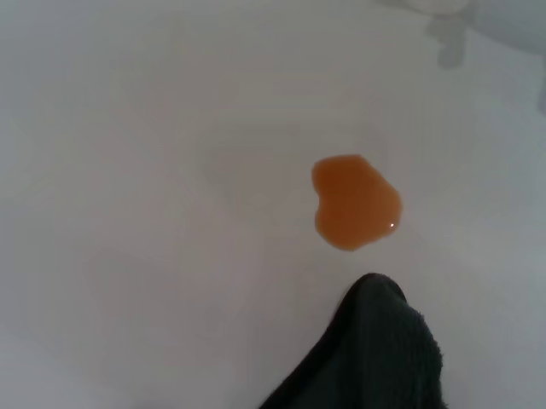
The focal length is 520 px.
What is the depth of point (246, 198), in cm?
25.9
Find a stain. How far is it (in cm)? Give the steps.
Pixel: (359, 212)
Edge pixels: (319, 204), (400, 199)
Apparent span = sqrt((400 - 319)^2 + (204 - 199)^2) = 81 px
Physical span ≈ 4.2 cm
Distance from the camera = focal length * physical span / apparent span = 520 * 4.2 / 81 = 27.0 cm
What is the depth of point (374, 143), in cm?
28.4
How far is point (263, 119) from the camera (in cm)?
28.7
